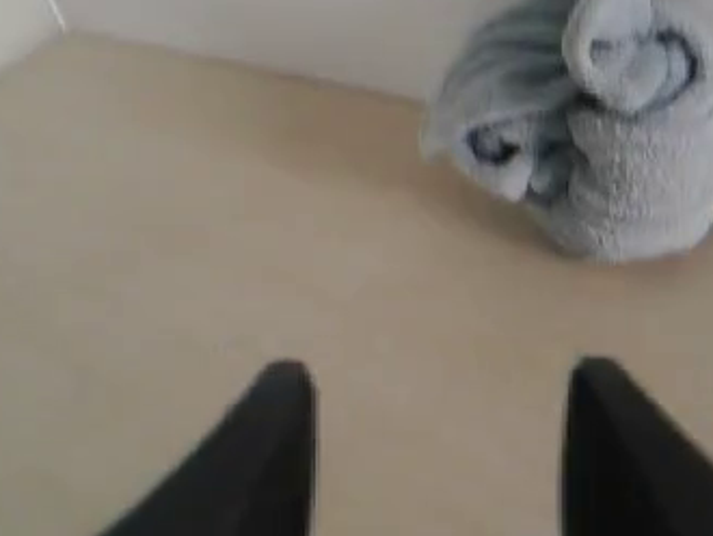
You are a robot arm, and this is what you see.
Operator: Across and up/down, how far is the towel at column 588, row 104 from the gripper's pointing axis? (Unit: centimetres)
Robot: 7.9 cm right, then 9.8 cm down.
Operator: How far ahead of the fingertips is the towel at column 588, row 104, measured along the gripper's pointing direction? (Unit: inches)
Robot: 16.8 in.
